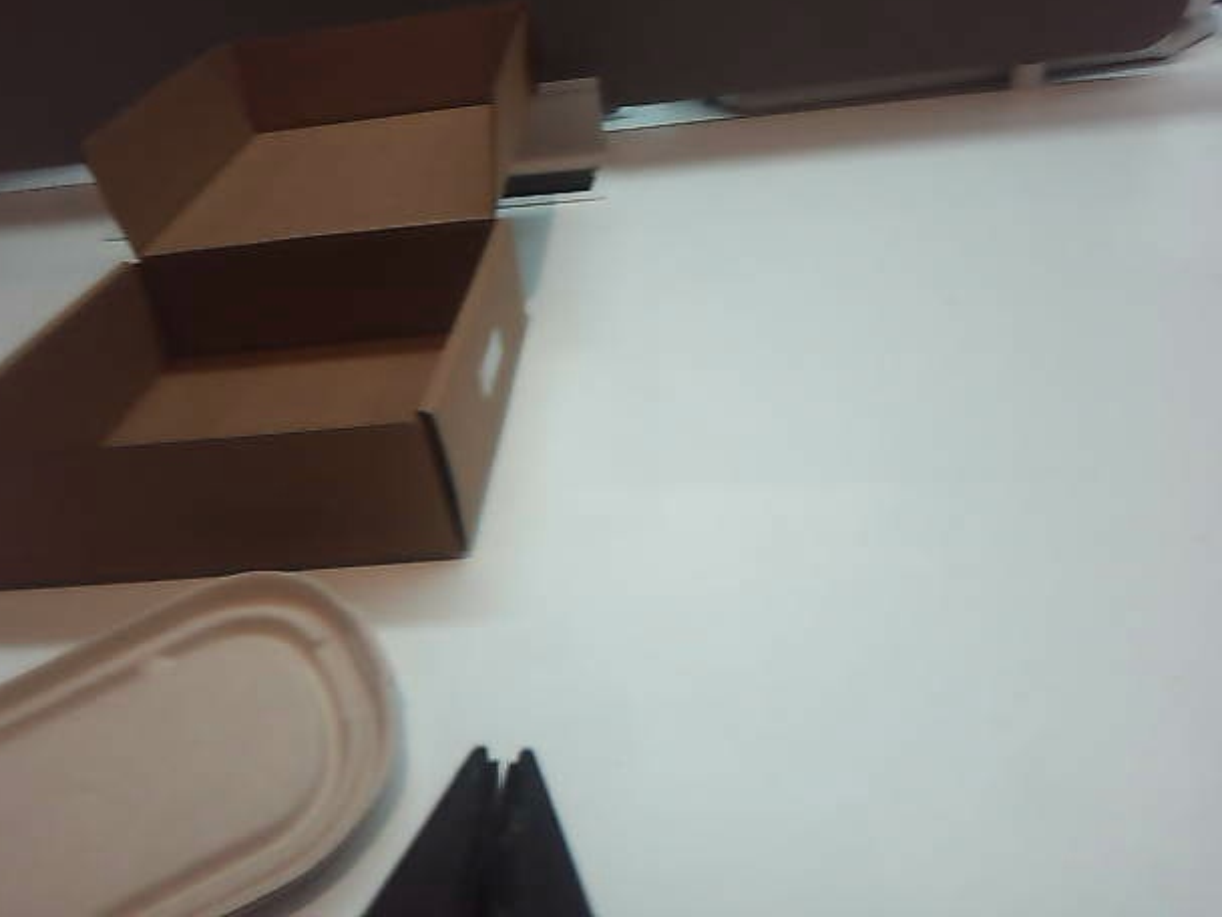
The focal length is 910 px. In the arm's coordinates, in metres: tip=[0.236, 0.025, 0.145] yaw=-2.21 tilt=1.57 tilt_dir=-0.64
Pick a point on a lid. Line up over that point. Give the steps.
Lid: pixel (169, 771)
Spot straight below the gripper: below the picture
Error right in the picture ≈ -0.138 m
Error up in the picture ≈ 0.115 m
Picture right, in the arm's axes = (cos(yaw), sin(yaw)) = (cos(-2.21), sin(-2.21)) = (-0.597, -0.803)
Picture up, in the arm's axes = (-sin(yaw), cos(yaw)) = (0.803, -0.597)
Move = error right × picture right + error up × picture up = -0.138 × (-0.597, -0.803) + 0.115 × (0.803, -0.597) = (0.175, 0.042) m
Goal = tip + move = (0.236, 0.025) + (0.175, 0.042) = (0.411, 0.067) m
Length of the move = √(0.175² + 0.042²) = 0.180 m
Lined up already (within 0.02 m)? 0.180 ≥ 0.02, so no
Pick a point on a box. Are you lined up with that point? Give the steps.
Box: pixel (278, 393)
Spot straight below the gripper: below the picture
Error right in the picture ≈ -0.175 m
Error up in the picture ≈ 0.337 m
Picture right, in the arm's axes = (cos(yaw), sin(yaw)) = (cos(-2.21), sin(-2.21)) = (-0.597, -0.803)
Picture up, in the arm's axes = (-sin(yaw), cos(yaw)) = (0.803, -0.597)
Move = error right × picture right + error up × picture up = -0.175 × (-0.597, -0.803) + 0.337 × (0.803, -0.597) = (0.375, -0.061) m
Goal = tip + move = (0.236, 0.025) + (0.375, -0.061) = (0.611, -0.036) m
Length of the move = √(0.375² + (-0.061)²) = 0.380 m
Lined up (within 0.02 m)? 0.380 ≥ 0.02, so no
